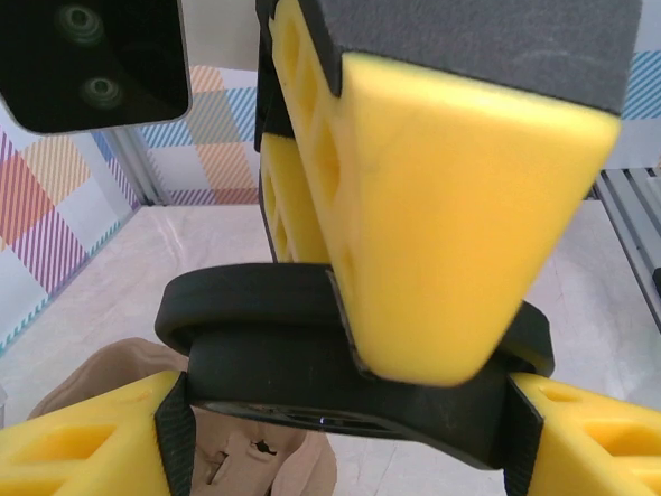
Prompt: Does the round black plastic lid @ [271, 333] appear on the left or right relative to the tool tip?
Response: left

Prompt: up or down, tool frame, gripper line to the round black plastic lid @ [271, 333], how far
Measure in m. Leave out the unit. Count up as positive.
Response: 0.026

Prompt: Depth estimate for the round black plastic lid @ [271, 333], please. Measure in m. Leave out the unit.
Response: 0.072

